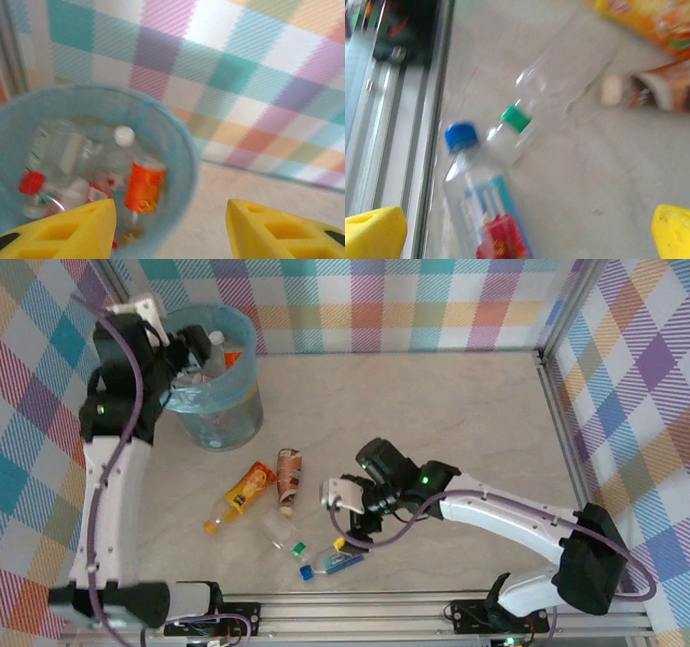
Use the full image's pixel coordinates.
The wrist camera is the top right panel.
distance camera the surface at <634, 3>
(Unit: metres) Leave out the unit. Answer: 0.252
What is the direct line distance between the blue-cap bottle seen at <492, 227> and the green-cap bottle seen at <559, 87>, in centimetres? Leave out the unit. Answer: 16.3
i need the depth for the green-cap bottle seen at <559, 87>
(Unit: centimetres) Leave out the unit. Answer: 27.8
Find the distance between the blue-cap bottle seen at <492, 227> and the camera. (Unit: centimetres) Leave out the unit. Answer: 18.9
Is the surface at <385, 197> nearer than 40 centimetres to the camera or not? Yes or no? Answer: Yes
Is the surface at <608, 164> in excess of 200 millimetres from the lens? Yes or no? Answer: Yes
